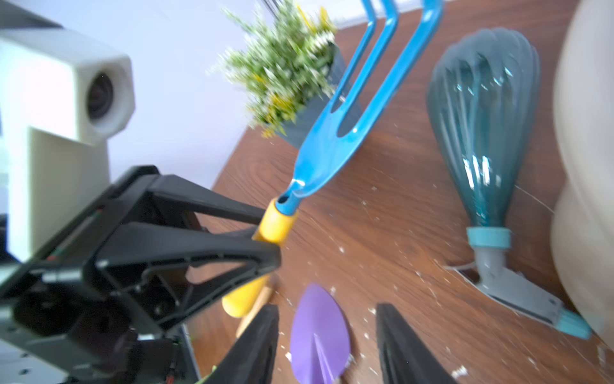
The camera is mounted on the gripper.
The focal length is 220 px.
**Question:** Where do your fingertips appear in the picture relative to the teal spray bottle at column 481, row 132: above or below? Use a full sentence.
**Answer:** The fingertips appear below the teal spray bottle at column 481, row 132 in the picture.

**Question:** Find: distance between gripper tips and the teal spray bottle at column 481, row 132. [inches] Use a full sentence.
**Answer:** The separation between the fingertips and the teal spray bottle at column 481, row 132 measures 7.7in.

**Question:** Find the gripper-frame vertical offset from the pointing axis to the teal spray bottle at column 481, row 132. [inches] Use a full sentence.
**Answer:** The TCP, moving up or down in the gripper's own frame to center on the teal spray bottle at column 481, row 132, needs to go 1.9in up.

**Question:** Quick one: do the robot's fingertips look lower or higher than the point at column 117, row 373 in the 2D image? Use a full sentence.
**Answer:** In the 2D image, the robot's fingertips appear higher than the point at column 117, row 373.

